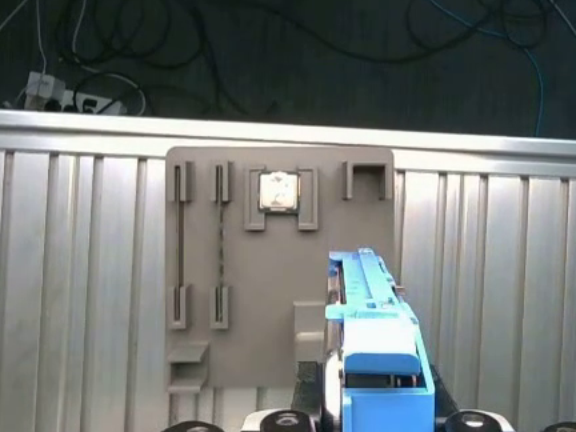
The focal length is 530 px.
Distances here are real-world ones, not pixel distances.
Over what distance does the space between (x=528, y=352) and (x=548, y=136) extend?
3.199 ft

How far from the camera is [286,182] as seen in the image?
0.471m

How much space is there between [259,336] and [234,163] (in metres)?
0.158

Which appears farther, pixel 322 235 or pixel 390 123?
pixel 390 123

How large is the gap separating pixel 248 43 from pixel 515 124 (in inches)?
27.92

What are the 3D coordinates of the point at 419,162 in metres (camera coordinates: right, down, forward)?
(0.124, -0.051, 0.489)

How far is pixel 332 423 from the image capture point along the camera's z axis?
0.122 meters

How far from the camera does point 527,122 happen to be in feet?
4.243

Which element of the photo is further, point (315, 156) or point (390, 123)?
point (390, 123)

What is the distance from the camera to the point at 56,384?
509 mm

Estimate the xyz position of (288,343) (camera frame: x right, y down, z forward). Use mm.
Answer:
(1, 115, 489)

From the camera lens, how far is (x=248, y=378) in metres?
0.492

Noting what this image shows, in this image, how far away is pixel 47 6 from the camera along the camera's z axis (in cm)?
134.3

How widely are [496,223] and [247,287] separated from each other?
24.1cm

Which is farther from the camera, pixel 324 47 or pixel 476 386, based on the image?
pixel 324 47

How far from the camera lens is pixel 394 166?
0.489 meters

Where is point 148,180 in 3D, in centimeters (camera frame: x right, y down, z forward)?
(-12.7, -3.3, 49.8)

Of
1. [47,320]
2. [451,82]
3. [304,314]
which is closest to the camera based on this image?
[304,314]

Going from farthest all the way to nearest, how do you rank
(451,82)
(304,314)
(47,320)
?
(451,82), (47,320), (304,314)

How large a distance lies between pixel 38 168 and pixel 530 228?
18.21 inches

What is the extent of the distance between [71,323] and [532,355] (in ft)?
1.417

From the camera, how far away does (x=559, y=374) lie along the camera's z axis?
0.489m

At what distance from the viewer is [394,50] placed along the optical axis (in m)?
1.302
